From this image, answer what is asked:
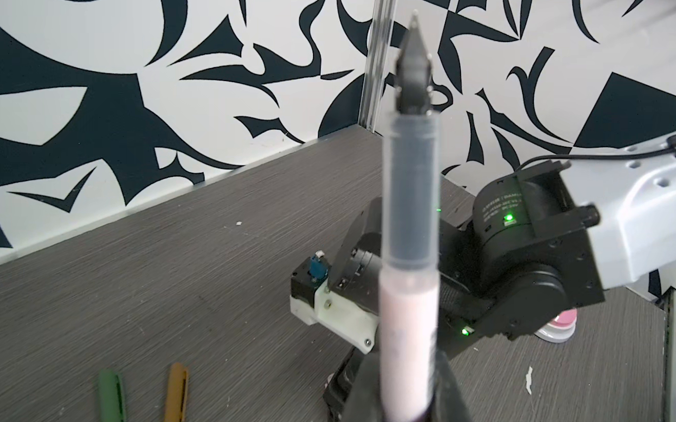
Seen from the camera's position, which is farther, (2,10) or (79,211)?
(79,211)

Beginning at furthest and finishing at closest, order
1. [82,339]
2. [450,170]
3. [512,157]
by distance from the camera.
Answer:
[450,170]
[512,157]
[82,339]

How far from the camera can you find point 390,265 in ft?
0.208

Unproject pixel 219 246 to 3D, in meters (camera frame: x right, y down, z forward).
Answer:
(-0.161, 0.044, 0.539)

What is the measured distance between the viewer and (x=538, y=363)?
1.404ft

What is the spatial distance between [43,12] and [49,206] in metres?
0.231

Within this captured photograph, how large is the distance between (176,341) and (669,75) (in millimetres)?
746

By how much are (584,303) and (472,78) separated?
57.8 cm

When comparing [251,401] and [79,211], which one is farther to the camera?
[79,211]

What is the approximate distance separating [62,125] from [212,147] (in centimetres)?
19.9

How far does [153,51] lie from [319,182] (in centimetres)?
31.2

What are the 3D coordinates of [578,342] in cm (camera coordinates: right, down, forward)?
(34.4, 17.7, 45.2)

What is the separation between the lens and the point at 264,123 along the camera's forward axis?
700 mm

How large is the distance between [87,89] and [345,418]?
55.1 cm

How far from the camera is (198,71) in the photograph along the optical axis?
568 mm

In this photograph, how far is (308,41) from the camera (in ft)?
2.210

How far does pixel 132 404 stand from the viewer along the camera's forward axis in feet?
1.278

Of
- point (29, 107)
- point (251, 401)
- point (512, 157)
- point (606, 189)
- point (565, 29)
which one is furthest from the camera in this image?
point (512, 157)

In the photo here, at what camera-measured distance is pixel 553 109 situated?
0.562 metres

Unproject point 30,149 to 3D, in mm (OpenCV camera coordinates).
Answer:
(-362, -73, 489)

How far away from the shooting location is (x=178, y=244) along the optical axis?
536 millimetres

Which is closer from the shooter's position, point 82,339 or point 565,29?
point 82,339

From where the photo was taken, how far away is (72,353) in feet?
1.390
